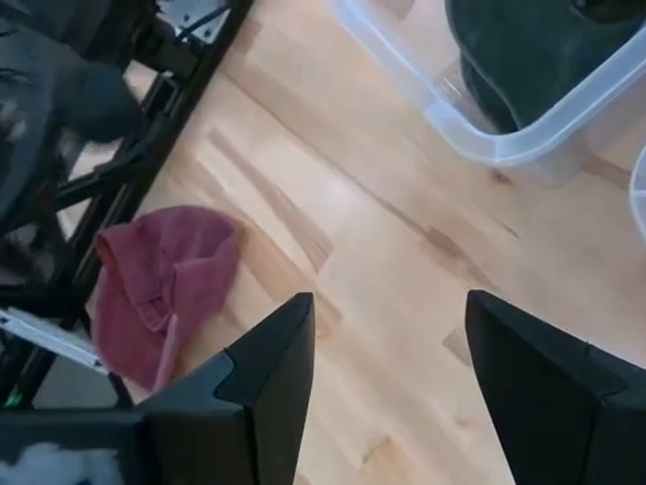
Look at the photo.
### How far from the camera would you say pixel (553, 352) is (meters)? Round it.
Close to 0.07m.

### How far from the camera would you say pixel (510, 270) is (meters)? Round it.
Close to 0.31m.

### How far from the camera would you say pixel (487, 332) is (meters)? Round it.
Close to 0.09m.

### How far from the camera would you say pixel (0, 404) is (meters)? Round it.
Close to 0.69m.

### How far from the camera would you say pixel (592, 313) is (meters)? Round it.
Close to 0.28m.

### How far from the camera would you say pixel (474, 263) is (meters)? Round it.
Close to 0.33m.

